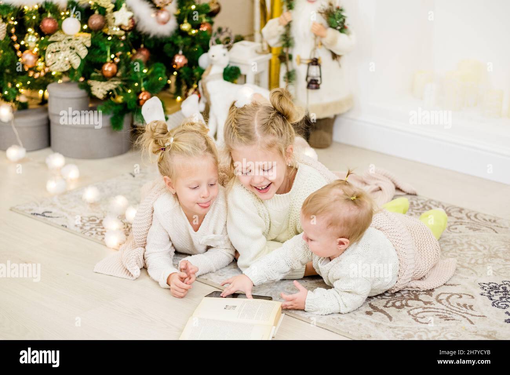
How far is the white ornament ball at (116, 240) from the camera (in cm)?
203.9
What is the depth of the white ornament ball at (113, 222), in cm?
213.9
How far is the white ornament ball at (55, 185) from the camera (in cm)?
246.7
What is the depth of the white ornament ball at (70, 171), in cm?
260.9
